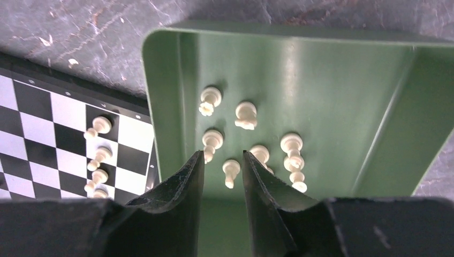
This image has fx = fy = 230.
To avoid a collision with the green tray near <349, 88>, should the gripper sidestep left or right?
left
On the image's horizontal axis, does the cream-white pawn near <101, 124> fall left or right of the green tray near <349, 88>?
left
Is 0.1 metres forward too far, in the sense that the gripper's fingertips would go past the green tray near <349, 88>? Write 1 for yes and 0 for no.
1
